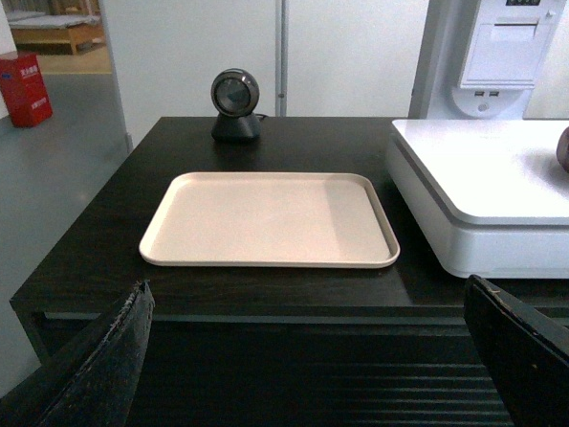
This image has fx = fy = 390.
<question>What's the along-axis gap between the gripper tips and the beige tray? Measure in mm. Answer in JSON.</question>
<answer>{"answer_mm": 356}</answer>
